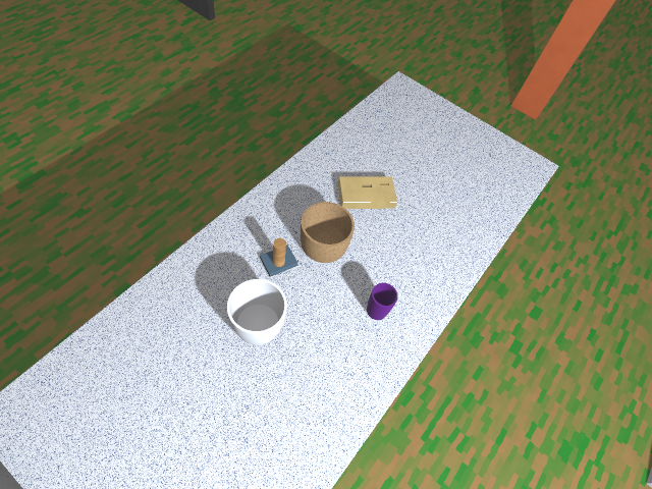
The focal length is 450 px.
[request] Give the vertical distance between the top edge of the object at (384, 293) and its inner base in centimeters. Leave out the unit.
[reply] 6.6
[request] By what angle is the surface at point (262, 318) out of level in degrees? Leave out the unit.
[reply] 0
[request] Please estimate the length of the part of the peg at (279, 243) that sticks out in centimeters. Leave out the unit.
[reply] 6.9
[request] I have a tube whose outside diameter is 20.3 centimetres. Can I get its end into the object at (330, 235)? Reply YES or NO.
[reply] NO
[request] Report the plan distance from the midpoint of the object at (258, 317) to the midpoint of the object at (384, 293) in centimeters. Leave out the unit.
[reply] 22.9
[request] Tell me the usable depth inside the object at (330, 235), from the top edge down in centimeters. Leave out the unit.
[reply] 6.6
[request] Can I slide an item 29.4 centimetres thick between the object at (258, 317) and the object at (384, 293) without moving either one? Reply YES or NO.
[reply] NO
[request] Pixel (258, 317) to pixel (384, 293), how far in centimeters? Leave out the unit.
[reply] 24.1
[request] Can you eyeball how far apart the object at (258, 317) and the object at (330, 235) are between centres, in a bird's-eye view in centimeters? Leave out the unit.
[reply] 22.3
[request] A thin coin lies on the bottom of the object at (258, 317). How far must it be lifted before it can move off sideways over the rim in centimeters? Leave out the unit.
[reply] 7.9
